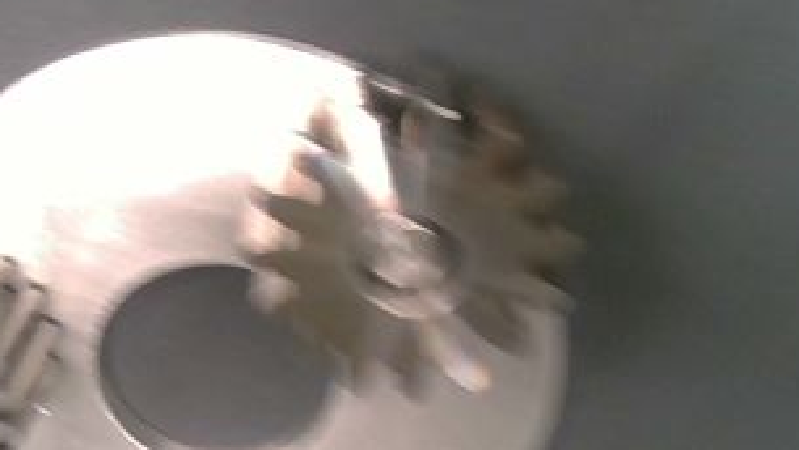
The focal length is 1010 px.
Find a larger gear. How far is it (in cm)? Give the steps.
Pixel: (417, 252)
Endpoints: (305, 143), (528, 334)
Size in pixels = sqrt((528 - 305)^2 + (334 - 143)^2) = 294 px
Real size: about 4.7 cm
Distance from the camera = focal length * real size / size in pixels = 1010 * 4.7 / 294 = 16.1 cm
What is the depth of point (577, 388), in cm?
20.7
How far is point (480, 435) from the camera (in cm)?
20.8
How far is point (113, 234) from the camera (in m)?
0.191
